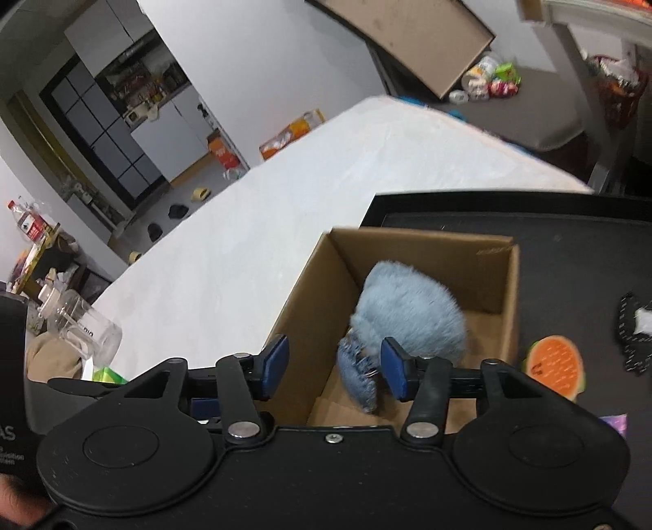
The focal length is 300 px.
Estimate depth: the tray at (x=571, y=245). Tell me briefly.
Maybe 248 mm.
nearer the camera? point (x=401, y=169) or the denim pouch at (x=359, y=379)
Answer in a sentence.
The denim pouch at (x=359, y=379) is closer to the camera.
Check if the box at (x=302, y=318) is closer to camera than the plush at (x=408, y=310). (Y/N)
N
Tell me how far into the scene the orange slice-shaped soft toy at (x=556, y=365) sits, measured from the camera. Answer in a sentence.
It's about 174 mm away.
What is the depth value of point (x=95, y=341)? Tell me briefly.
491 mm or so.
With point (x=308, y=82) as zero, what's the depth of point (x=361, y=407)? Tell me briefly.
-1161 mm.
